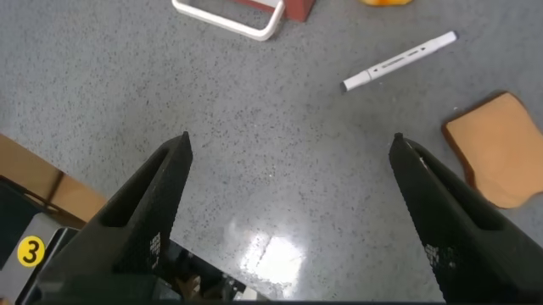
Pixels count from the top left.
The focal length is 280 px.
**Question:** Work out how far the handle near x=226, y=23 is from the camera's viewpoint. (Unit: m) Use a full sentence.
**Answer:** The z-distance from the camera to the handle near x=226, y=23 is 0.349 m.

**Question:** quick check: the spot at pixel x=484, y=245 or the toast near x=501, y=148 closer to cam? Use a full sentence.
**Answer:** Measured from the camera, the closer of the spot at pixel x=484, y=245 and the toast near x=501, y=148 is the spot at pixel x=484, y=245.

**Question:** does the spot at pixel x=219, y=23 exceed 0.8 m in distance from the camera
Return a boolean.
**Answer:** false

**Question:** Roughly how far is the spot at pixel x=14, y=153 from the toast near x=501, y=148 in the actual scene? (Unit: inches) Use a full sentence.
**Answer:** As the crow flies, the spot at pixel x=14, y=153 to the toast near x=501, y=148 is 29.8 in.

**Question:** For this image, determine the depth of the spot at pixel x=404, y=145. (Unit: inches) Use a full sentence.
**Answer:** The spot at pixel x=404, y=145 appears at a camera distance of 4.3 in.

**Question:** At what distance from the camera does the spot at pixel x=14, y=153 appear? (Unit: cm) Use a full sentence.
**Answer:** The spot at pixel x=14, y=153 appears at a camera distance of 50.3 cm.

